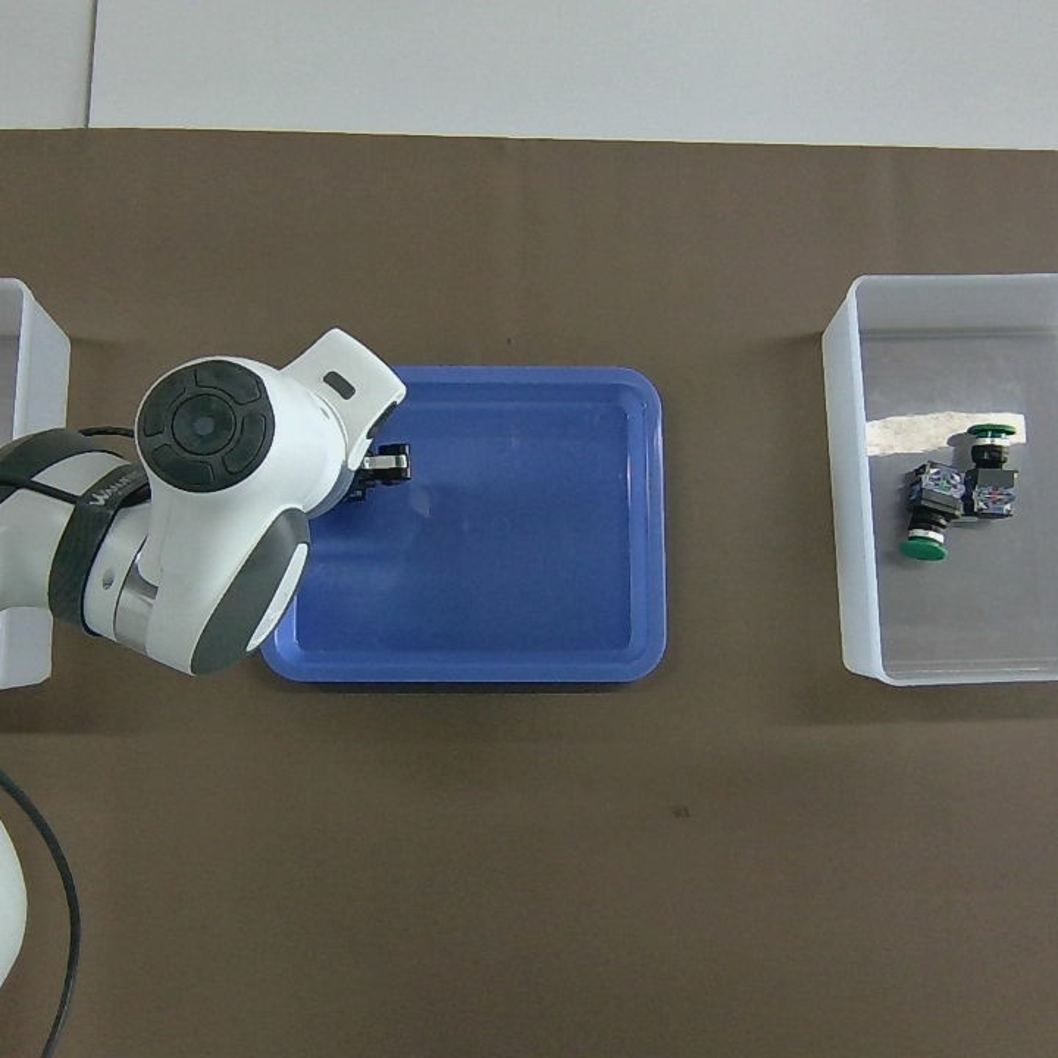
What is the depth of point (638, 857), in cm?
84.9
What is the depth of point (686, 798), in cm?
85.3
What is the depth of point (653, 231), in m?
0.922
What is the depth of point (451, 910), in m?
0.839
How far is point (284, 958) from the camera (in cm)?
82.7
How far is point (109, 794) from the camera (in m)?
0.845
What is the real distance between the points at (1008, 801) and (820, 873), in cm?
17.2
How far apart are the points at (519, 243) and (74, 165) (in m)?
0.415
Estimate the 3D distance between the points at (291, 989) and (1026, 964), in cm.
60.9
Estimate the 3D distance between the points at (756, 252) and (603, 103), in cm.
19.9
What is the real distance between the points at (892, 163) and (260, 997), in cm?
91.8
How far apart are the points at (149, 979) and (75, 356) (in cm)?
53.2
